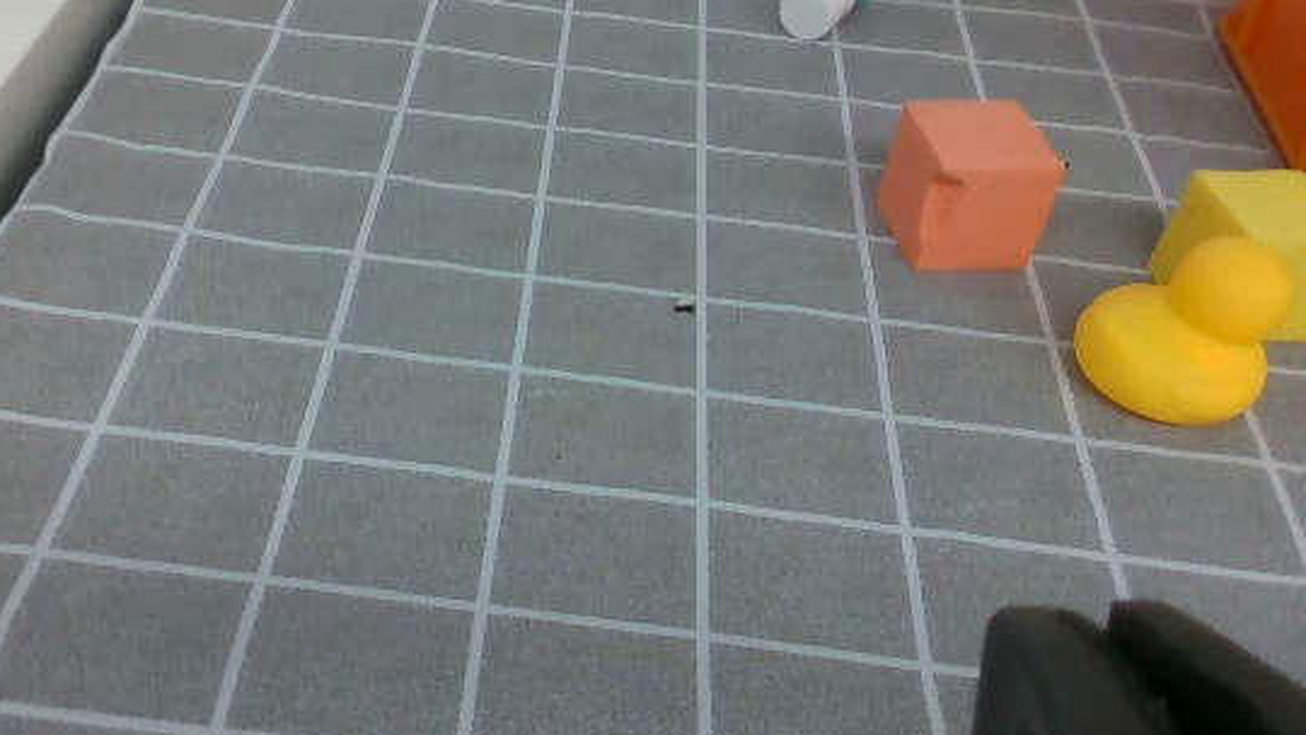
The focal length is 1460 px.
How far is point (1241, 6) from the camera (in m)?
0.54
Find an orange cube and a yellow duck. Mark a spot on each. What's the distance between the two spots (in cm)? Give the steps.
Orange cube: at (971, 180), depth ≈ 40.9 cm
Yellow duck: at (1174, 354), depth ≈ 38.0 cm
Offset in the image plane ≈ 6.5 cm
Depth offset = 40.9 − 38.0 = 2.9 cm
Distance = √(offset in the image plane² + depth offset²) = √(6.5² + 2.9²) = 7.1 cm
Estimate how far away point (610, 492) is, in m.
0.35
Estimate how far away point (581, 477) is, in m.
0.35
